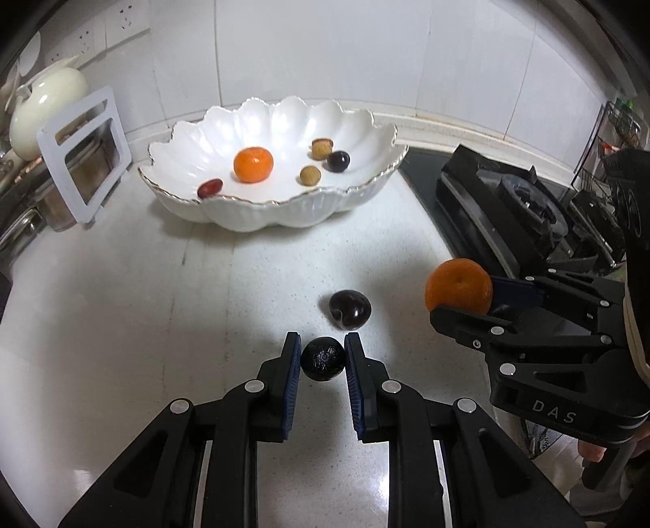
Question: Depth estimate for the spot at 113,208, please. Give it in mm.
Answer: ~254 mm

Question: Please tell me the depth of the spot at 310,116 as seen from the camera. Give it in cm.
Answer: ~31.9 cm

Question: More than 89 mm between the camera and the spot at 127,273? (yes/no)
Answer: yes

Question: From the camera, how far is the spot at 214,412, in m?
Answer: ~0.068 m

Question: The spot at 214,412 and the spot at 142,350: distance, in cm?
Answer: ~13.4 cm

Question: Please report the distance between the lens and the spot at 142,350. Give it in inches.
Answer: ~5.9 in

